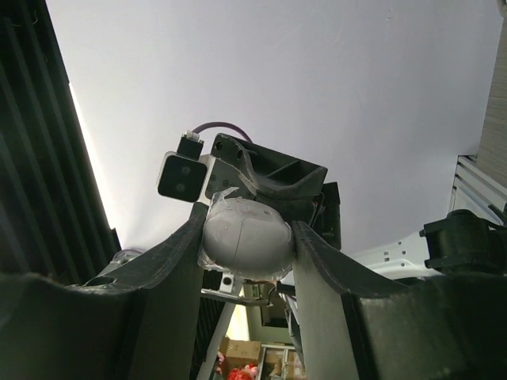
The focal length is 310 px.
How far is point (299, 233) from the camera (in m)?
0.124
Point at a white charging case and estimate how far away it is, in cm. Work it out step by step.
Pixel: (244, 238)
Edges: (204, 222), (293, 248)
Size in pixels = sqrt((293 - 204)^2 + (248 - 222)^2) = 93 px
Physical size: about 3.9 cm
Depth = focal length * physical size / size in pixels = 310 * 3.9 / 93 = 13.0 cm
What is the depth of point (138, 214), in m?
0.893
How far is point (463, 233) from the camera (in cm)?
41.2
